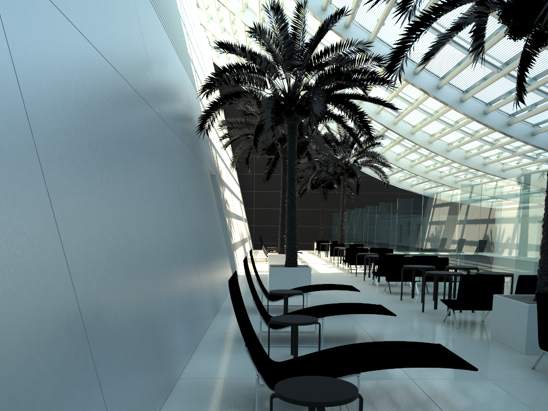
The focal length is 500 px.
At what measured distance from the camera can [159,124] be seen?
775cm

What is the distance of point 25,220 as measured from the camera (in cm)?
265

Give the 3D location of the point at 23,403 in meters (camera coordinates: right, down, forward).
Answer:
(-1.11, 0.86, 2.12)

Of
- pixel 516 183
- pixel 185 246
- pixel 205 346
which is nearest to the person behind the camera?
pixel 205 346

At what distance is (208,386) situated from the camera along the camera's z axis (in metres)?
4.75

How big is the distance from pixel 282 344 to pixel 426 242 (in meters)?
9.25

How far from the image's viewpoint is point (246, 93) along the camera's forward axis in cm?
1240

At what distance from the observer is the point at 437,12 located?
25.1ft

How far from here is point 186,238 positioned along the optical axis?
25.2 feet

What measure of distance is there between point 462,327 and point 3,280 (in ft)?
24.0

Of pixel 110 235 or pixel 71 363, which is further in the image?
pixel 110 235

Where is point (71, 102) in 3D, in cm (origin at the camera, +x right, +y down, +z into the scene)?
(-149, -74, 394)

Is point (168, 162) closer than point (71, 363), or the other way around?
point (71, 363)

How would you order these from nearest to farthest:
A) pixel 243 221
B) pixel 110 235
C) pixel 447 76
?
pixel 110 235 < pixel 447 76 < pixel 243 221

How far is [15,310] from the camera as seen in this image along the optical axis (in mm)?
2297

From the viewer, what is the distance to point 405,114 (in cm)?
2278

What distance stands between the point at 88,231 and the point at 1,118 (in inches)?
40.5

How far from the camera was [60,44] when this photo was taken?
406 centimetres

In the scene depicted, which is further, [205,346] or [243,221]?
[243,221]

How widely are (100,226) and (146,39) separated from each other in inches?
215

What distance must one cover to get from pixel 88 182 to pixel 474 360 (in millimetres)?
4752

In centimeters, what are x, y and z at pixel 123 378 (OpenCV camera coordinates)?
(-107, 122, 343)

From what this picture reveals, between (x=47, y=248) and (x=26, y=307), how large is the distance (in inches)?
19.3
